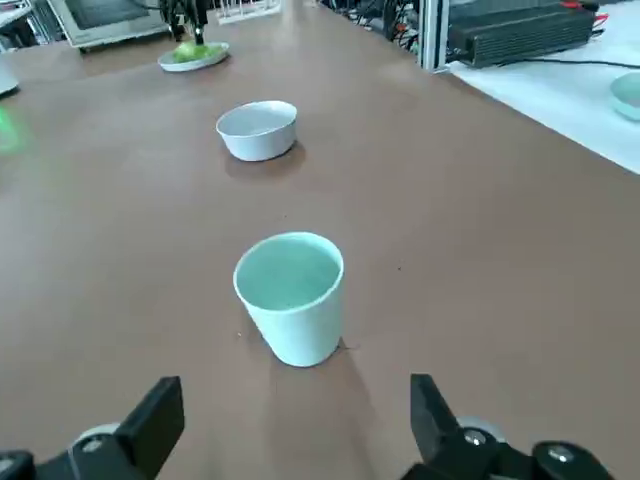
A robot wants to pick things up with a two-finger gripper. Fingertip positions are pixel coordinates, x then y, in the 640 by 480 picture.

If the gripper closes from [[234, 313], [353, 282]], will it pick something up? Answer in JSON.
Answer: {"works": true}

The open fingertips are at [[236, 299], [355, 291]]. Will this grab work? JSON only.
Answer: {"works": true}

